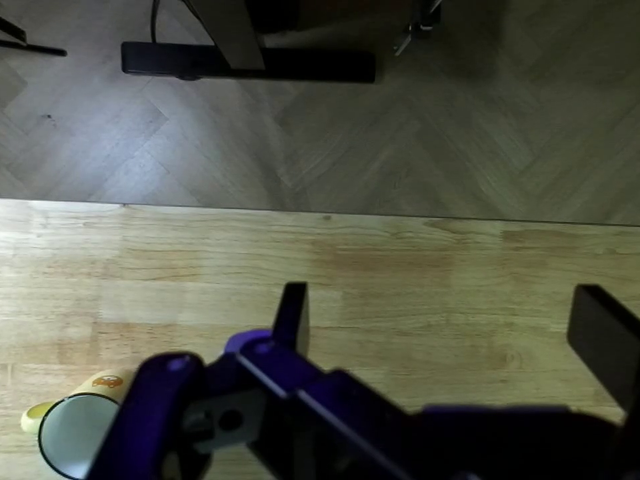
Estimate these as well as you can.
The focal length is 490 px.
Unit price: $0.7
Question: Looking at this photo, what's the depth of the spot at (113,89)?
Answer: 4.4 ft

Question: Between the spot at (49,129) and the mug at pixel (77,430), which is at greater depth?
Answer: The spot at (49,129)

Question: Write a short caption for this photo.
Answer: A robot gripper reaches over a light wooden tabletop.

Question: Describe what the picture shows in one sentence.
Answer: A dark gripper is seen from above over a pale wooden surface with a yellow mug at its left, and a grey-brown floor with a black metal stand foot lies beyond the edge.

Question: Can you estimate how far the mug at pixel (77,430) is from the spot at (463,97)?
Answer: 4.0 ft

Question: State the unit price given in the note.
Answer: The unit price is $0.7.

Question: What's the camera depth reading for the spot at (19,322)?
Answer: 1.9 ft

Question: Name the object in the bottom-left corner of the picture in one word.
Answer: Mug

